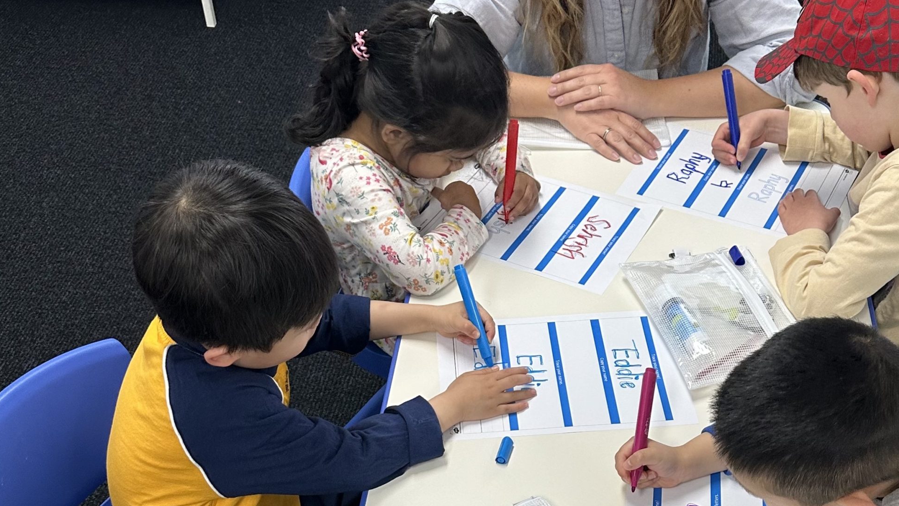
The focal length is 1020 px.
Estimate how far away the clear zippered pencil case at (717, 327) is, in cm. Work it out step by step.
Edges: (647, 261), (717, 383)
Real size ≈ 19.5 cm
Size in the image = √((717 - 647)² + (383 - 261)²) = 141 px
Distance from the camera = focal length · real size / size in the image = 1020 · 19.5 / 141 = 141.1 cm
